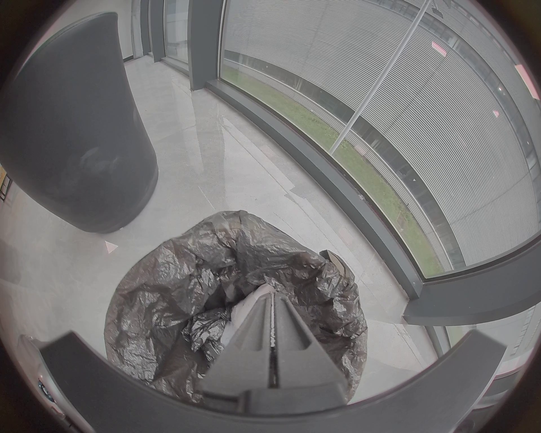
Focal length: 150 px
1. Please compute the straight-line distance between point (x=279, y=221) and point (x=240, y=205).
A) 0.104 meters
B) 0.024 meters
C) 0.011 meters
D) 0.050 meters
A
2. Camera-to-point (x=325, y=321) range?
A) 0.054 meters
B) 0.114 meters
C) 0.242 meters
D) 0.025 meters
B
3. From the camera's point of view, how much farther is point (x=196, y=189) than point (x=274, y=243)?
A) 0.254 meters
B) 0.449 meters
A
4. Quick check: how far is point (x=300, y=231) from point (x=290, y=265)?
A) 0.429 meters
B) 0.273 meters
B
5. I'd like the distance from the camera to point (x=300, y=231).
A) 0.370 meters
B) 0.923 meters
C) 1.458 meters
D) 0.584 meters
A
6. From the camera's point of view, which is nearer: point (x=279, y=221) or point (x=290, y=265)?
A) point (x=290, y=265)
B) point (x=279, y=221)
A
